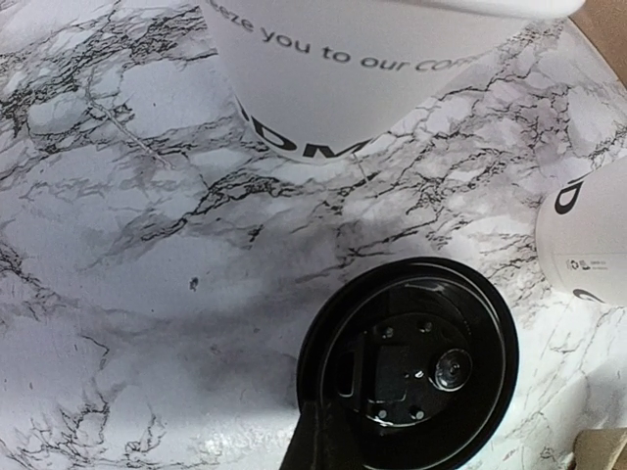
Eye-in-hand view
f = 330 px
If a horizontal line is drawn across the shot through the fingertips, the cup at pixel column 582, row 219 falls above it.
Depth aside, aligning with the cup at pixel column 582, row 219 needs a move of 115 mm to the right and 48 mm up.
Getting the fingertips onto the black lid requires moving 33 mm to the right, 4 mm up and 25 mm forward.
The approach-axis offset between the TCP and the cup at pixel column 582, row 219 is 46 mm.
